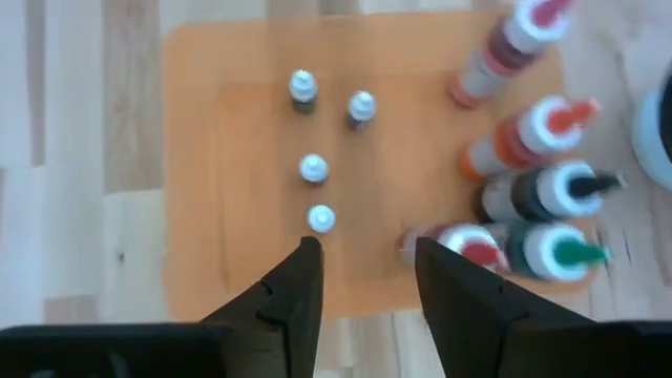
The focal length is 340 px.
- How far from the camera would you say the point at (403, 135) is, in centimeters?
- 27.6 cm
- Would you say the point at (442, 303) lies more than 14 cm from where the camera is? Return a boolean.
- false
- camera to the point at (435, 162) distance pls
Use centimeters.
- 27.5 cm
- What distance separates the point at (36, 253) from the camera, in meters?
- 0.250 m
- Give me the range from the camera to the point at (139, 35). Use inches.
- 10.9 in
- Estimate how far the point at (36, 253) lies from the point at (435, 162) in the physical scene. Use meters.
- 0.311 m
